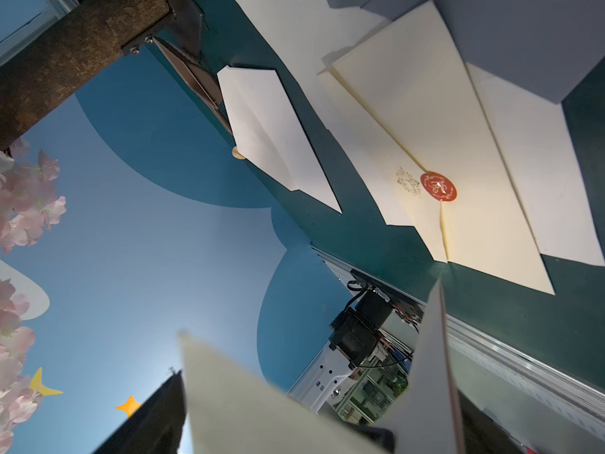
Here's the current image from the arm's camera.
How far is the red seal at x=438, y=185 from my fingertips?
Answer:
18.7 centimeters
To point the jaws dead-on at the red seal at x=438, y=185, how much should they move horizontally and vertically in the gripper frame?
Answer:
10.8 centimeters right, 2.1 centimeters up
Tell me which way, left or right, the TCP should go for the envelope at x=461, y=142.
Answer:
right
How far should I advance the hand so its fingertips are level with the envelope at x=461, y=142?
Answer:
12.1 centimeters
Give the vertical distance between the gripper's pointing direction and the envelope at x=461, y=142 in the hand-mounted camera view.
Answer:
5.7 centimeters up
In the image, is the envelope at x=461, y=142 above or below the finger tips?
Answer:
above
